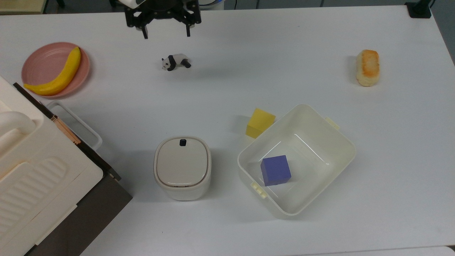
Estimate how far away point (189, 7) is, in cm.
62.3
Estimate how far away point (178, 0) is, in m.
0.592
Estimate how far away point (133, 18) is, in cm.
64.8
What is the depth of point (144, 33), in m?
0.676
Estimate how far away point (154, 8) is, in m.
0.574
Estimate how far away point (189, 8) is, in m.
0.622
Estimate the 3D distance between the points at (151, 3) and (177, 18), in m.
0.078
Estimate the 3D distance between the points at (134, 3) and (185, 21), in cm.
16.2
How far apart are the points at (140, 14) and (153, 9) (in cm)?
8.4
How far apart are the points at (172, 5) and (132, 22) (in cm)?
10.9
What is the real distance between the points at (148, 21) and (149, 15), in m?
0.018
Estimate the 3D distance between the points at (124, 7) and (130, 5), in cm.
11.1
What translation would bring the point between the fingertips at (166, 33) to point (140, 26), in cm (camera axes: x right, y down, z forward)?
-4.5, 0.1, -5.0
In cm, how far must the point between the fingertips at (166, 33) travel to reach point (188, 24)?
6.9
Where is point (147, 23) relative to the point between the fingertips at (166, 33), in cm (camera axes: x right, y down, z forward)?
-2.6, -0.2, -6.4
